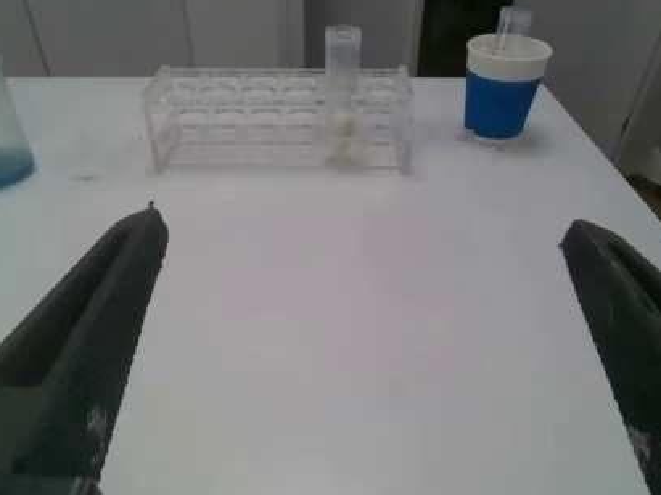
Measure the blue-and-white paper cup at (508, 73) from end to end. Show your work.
True span ≈ 9.5 cm
Edges: (505, 138), (510, 37)
Span in the image = sqrt((510 - 505)^2 + (138 - 37)^2) = 101 px
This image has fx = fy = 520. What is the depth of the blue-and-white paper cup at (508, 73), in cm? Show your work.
Depth = focal length * true span / span in the image = 520 * 9.5 / 101 = 48.9 cm
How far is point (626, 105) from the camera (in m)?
1.48
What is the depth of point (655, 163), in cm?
166.9
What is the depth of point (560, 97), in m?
1.58
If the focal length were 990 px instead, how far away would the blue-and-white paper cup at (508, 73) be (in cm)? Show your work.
Depth = focal length * true span / span in the image = 990 * 9.5 / 101 = 93.1 cm
